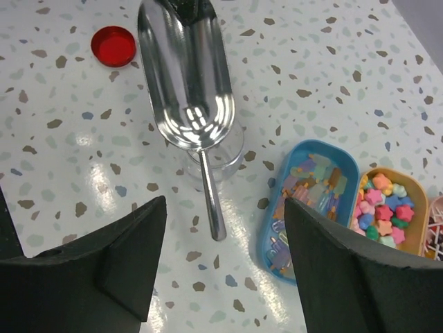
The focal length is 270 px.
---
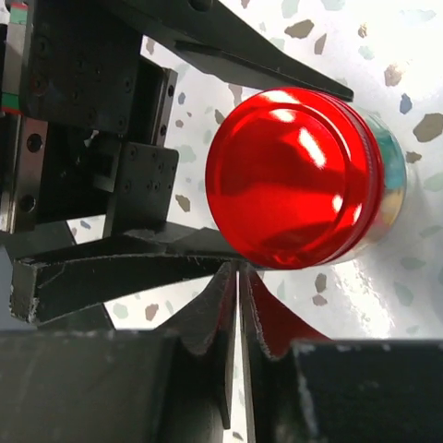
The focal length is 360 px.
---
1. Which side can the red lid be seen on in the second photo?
Right
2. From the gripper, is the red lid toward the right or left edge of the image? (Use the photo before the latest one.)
Left
